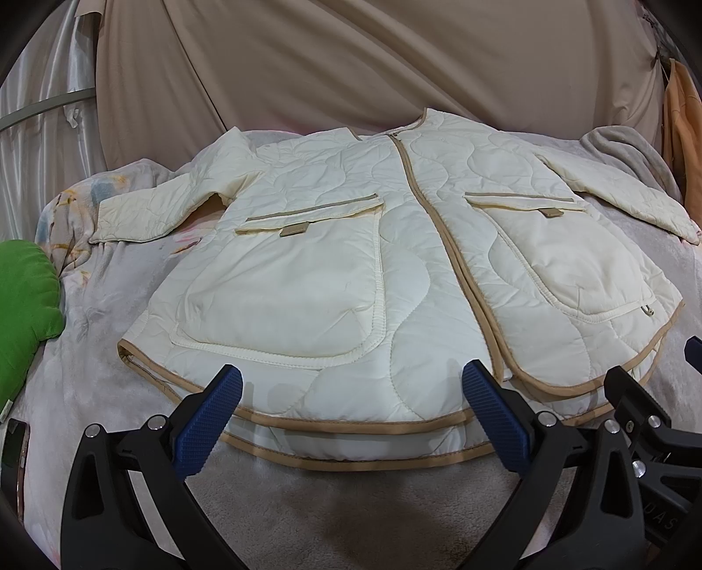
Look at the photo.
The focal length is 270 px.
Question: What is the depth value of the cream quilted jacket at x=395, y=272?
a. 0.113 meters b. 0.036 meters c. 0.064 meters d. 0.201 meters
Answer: d

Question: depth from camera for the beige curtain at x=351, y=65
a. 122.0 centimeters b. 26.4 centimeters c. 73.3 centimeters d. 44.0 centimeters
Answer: d

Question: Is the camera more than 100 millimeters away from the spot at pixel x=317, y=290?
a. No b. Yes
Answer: b

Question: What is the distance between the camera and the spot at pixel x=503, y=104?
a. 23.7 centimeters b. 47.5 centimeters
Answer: b

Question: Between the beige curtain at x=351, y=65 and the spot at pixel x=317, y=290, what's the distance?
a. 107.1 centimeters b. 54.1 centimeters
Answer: b

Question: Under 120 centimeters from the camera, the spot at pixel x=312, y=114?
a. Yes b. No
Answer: a

